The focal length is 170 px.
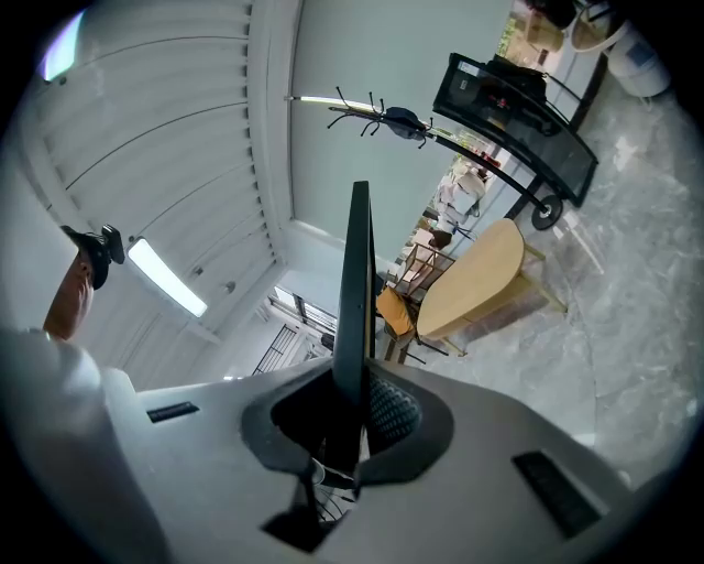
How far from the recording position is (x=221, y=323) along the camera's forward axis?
2386 millimetres

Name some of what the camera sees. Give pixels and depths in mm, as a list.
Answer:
- table (483, 277): 734 mm

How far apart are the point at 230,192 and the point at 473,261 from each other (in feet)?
8.330

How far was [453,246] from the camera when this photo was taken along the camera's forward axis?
5.296 feet

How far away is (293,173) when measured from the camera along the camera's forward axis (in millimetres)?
1969

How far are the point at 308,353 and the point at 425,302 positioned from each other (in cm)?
568.1

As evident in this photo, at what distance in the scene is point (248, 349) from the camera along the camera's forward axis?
5.592 meters

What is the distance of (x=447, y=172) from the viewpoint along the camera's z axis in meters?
1.312

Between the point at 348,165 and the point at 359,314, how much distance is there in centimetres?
200.7

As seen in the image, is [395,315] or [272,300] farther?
[272,300]

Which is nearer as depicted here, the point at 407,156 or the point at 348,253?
the point at 348,253

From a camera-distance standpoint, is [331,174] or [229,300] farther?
[229,300]

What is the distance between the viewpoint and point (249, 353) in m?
5.565

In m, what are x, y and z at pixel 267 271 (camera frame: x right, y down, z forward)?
(-1.724, -0.161, 3.154)

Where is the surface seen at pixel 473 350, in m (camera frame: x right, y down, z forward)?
(0.925, 0.547, 1.055)

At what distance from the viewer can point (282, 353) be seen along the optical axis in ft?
18.973

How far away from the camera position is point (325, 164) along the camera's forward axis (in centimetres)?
172.6

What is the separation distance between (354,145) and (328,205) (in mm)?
884
